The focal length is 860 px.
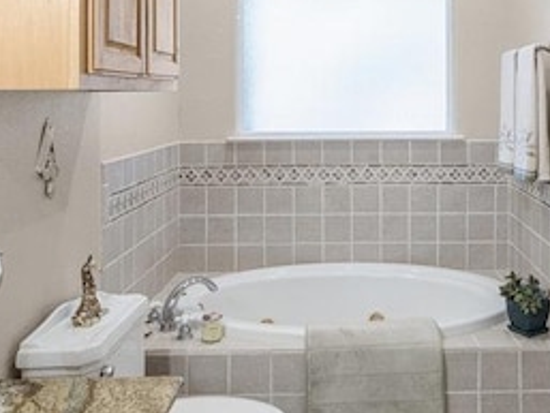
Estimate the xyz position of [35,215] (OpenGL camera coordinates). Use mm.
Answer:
(-671, -28, -2527)

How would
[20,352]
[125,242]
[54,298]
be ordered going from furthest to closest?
[125,242]
[54,298]
[20,352]

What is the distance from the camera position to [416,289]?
4.31m

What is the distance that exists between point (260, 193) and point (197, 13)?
96 cm

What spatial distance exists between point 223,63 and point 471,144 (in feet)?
4.42

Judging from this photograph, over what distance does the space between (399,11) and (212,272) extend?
169 cm

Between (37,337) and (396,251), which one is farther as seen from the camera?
(396,251)

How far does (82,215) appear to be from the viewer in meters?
2.94

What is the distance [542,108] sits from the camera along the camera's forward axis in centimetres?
335

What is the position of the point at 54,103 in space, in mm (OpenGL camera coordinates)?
(-640, 298, -2641)

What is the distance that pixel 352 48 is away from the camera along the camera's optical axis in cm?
462

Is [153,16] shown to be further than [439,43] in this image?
No

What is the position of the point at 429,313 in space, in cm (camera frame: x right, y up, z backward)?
(78, -54, -426)

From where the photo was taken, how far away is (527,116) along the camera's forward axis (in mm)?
3424

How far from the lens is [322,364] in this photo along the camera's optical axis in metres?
3.15

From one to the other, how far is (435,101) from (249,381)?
2.06m

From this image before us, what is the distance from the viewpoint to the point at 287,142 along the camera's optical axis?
454cm

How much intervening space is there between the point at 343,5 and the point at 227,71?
0.71 m

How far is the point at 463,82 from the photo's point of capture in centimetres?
445

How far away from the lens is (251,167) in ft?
15.0

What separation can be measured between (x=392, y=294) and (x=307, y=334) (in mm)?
1198

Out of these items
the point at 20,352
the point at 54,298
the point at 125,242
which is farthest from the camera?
the point at 125,242

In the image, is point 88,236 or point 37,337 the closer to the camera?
point 37,337
